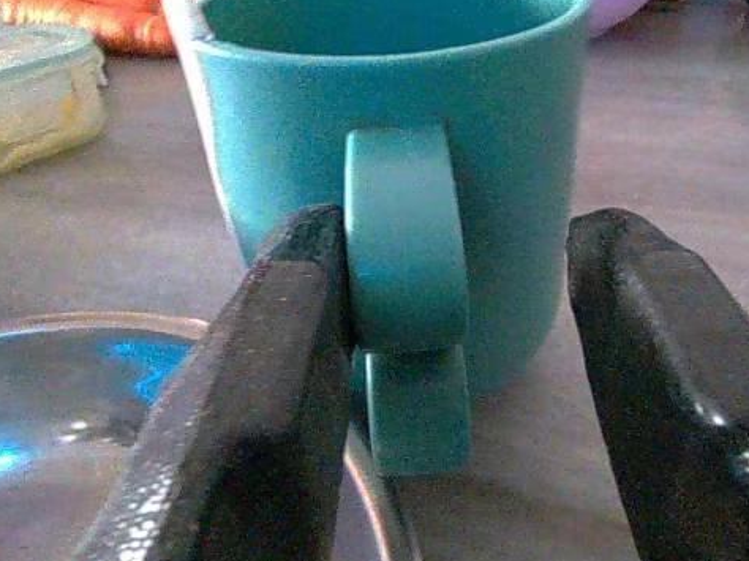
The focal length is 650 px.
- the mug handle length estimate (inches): 2.4
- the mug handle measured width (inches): 0.6
